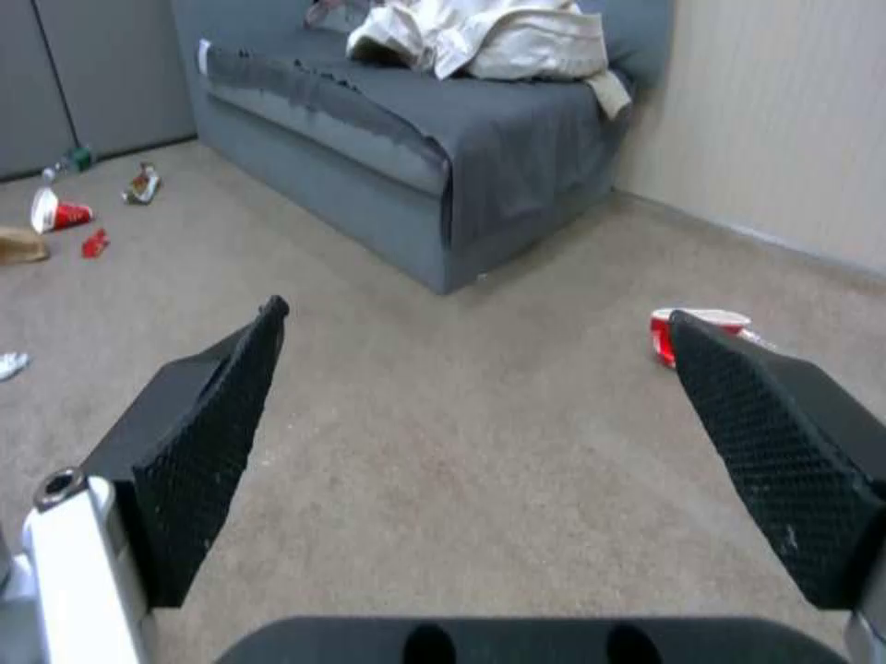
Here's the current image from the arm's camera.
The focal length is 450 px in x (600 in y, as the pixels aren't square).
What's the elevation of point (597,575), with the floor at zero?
0.0 centimetres

